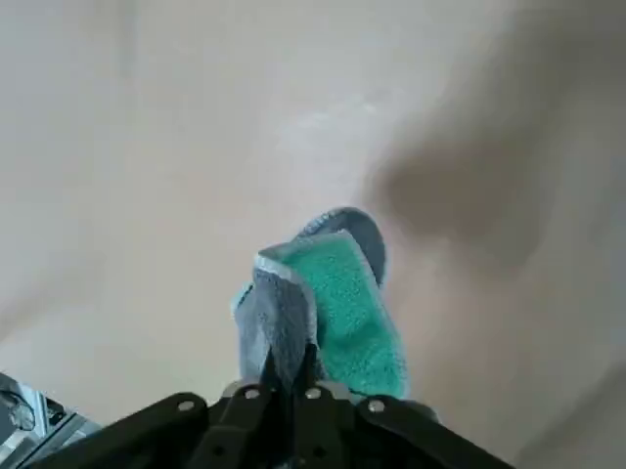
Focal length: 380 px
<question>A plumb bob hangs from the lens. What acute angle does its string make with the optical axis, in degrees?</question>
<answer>Roughly 30 degrees.</answer>
